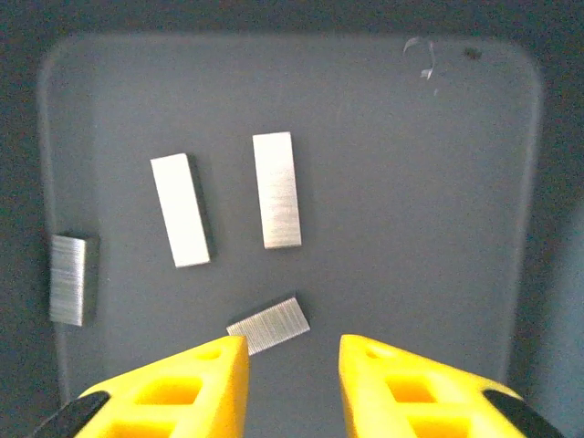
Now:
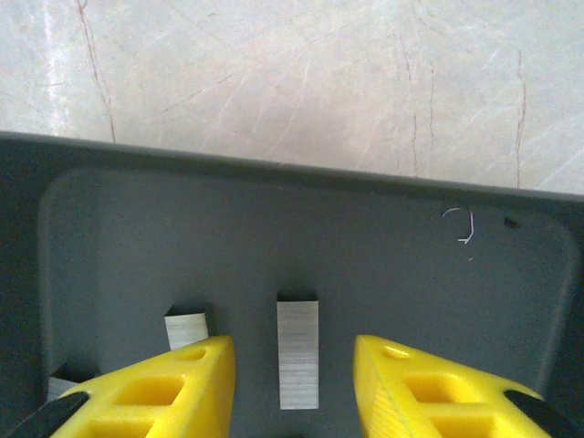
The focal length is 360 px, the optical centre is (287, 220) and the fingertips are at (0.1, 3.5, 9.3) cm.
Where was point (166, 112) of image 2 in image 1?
out of view
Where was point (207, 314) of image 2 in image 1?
[191, 161]
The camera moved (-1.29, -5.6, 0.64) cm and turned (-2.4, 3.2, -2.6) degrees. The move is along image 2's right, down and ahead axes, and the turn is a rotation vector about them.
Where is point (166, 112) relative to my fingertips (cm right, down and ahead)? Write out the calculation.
Same point in image 1: out of view, so can't triangulate
Depth ≈ 10.4 cm
Right of the camera = (x - centre x) * depth / focal length = (166 - 287) * 10.4 / 360 = -3.5 cm
Down from the camera = (y - centre y) * depth / focal length = (112 - 220) * 10.4 / 360 = -3.1 cm
Offset = (right, down, depth) - fingertips = (-3.5, -3.1, 10.4) - (0.1, 3.5, 9.3) = (-3.6, -6.6, 1.1) cm
Would the fingertips close on that exact spot? no
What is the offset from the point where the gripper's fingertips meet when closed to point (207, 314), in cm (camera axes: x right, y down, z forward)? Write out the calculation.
Same point in image 1: (191, 161)
Lens distortion: small
With the camera's turn undone = (191, 161) rotated by (2.4, -3.2, 2.6) degrees = (171, 139)
Shift in y = 139 - 314 = -175 px
Pixels from centre = 139 - 220 = -81 px
Depth = (focal length * move down - pixels from centre * move ahead) / shift = (360 * (-5.6) - (-81) * 0.64) / (-175) = (-2016 - (-51.84)) / (-175) = -1964.16 / (-175) = 11.2 cm
Right of the camera = (x - centre x) * depth / focal length = (207 - 287) * 11.2 / 360 = -2.5 cm
Down from the camera = (y - centre y) * depth / focal length = (314 - 220) * 11.2 / 360 = 2.9 cm
Offset = (right, down, depth) - fingertips = (-2.5, 2.9, 11.2) - (0.1, 3.5, 9.3) = (-2.6, -0.6, 1.9) cm
Would the fingertips close on that exact spot? no
